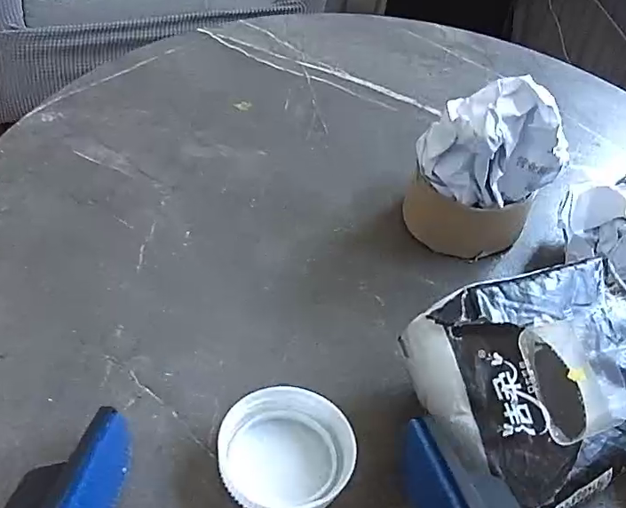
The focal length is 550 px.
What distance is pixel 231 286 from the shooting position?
15.9 centimetres

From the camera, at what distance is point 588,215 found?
0.575 feet

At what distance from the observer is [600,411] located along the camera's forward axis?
4.35 inches

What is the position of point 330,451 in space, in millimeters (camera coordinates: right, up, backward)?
(5, -47, -125)

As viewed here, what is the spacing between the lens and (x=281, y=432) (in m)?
0.126

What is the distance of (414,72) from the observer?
0.288m

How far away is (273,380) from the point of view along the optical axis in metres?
0.139

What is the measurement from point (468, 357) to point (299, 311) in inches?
2.21

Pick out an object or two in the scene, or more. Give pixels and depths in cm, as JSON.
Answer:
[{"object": "white plastic lid", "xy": [288, 455], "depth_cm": 12.3}]

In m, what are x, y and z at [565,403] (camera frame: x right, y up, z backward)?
(0.057, -0.032, -0.109)

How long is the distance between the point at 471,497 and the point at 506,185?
4.38 inches

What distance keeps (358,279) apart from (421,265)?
0.024 m

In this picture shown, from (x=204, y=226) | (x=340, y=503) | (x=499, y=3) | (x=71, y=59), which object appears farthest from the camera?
(x=499, y=3)

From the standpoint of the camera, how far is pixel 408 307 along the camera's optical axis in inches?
6.47

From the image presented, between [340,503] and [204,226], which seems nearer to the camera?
[340,503]

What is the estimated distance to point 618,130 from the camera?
29.4cm

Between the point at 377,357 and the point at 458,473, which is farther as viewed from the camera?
the point at 377,357

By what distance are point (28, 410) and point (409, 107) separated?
0.212m
